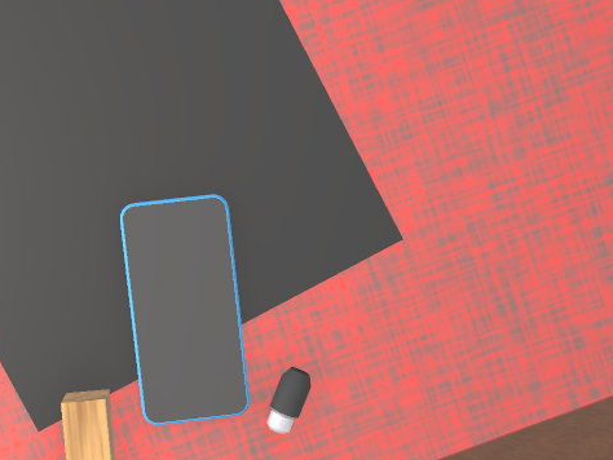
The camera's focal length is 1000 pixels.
Estimate the camera's range to point (x=234, y=309).
Answer:
671 millimetres.
how far apart the plug at (x=289, y=399) and the block at (x=91, y=456)
Answer:
Somewhere around 135 millimetres.
How far does the plug at (x=289, y=399) lie from the point of view of this shot?
Answer:
Somewhere near 668 millimetres.
What depth would a depth sensor at the camera report for the block at (x=91, y=456)?
Answer:
Estimated at 651 millimetres.
Report the depth value at the phone at (x=185, y=309).
Answer:
That's 668 millimetres.
Where along the depth axis is point (x=186, y=377), counting from the camera?
Answer:
672 millimetres.
What is the distance between the camera and point (x=7, y=250)?
Answer:
Depth: 660 millimetres.
